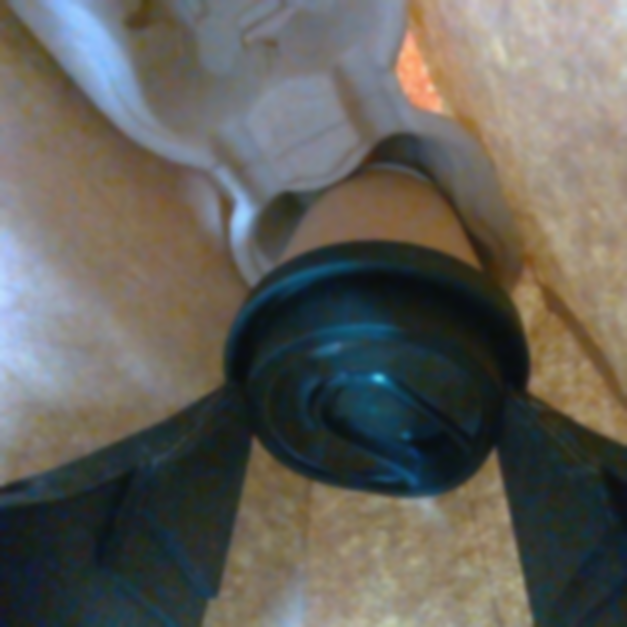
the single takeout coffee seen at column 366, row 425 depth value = 14 centimeters.
